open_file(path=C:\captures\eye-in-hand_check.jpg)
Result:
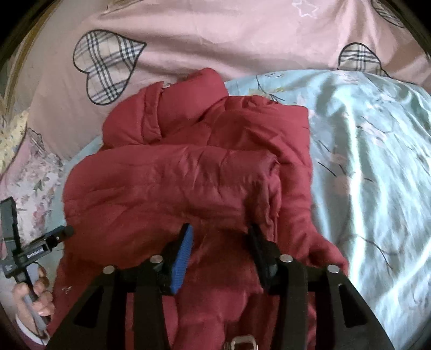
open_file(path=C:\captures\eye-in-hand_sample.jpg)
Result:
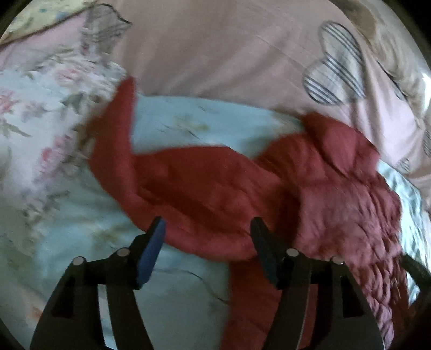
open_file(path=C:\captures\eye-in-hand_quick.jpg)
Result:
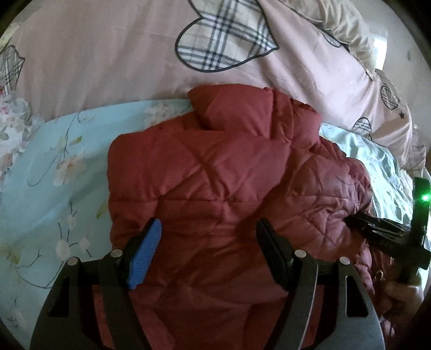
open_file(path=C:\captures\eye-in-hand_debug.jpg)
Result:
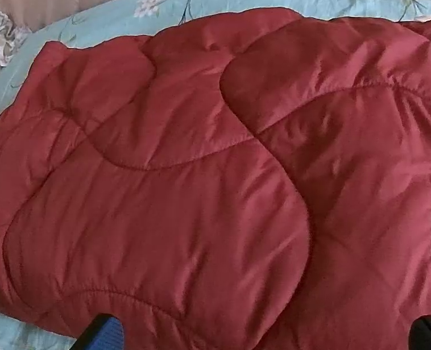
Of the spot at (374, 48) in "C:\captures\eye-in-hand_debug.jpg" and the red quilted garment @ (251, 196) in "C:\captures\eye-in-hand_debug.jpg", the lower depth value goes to the red quilted garment @ (251, 196) in "C:\captures\eye-in-hand_debug.jpg".
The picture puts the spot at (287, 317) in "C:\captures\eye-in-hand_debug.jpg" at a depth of 14.3 cm.
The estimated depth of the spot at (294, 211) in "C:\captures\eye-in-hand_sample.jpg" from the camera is 18.1 cm.
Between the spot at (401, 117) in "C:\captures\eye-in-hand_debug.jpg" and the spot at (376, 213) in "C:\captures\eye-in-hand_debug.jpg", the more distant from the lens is the spot at (401, 117) in "C:\captures\eye-in-hand_debug.jpg".
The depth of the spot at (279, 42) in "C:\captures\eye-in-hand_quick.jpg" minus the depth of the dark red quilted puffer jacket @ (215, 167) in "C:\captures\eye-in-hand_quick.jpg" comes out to 8.1 cm.
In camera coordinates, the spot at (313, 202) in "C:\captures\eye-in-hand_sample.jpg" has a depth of 18.1 cm.
